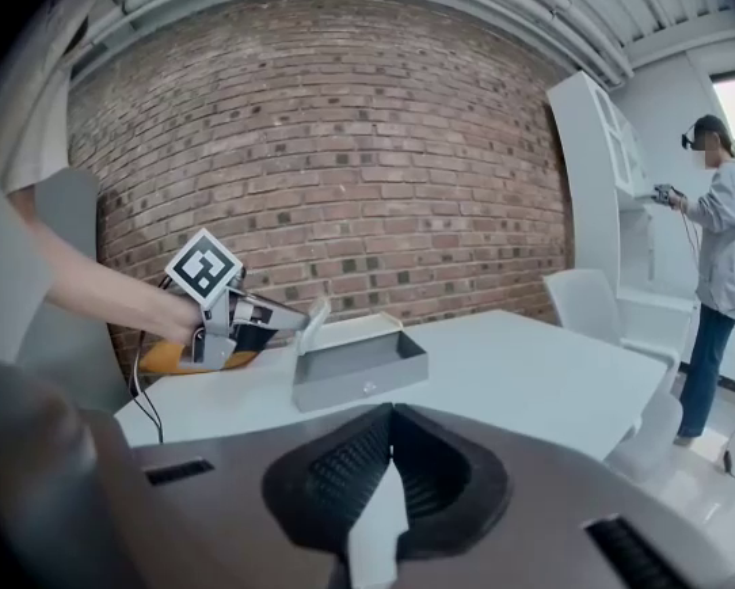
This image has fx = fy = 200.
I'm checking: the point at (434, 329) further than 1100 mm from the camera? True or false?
False.
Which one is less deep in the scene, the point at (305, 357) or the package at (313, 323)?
The package at (313, 323).
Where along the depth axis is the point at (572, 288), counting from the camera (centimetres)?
About 51.4 cm.
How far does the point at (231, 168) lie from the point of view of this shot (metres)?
About 0.558 m.
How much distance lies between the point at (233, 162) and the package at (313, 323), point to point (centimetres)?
About 64.7 cm.
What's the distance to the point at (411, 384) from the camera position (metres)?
About 0.348 m.
